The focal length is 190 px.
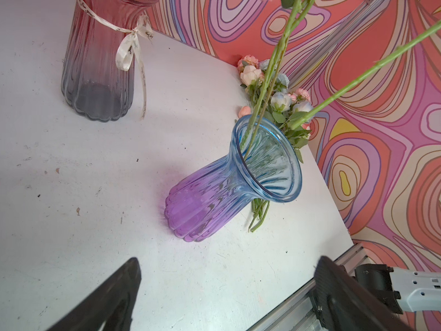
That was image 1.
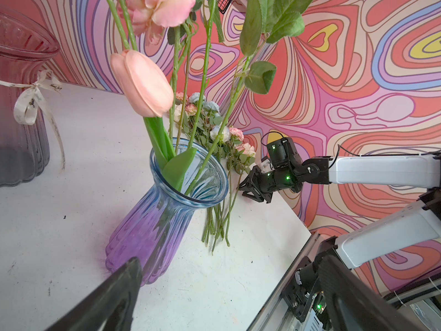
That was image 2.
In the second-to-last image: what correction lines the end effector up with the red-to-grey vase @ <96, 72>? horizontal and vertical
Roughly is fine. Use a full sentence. In the plane perpendicular to the gripper's axis, the tool must move to align with the red-to-grey vase @ <96, 72> by 181 millimeters to the left and 77 millimeters up.
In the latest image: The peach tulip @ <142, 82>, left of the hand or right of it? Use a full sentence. Compared with the jaws, the peach tulip @ <142, 82> is off to the left.
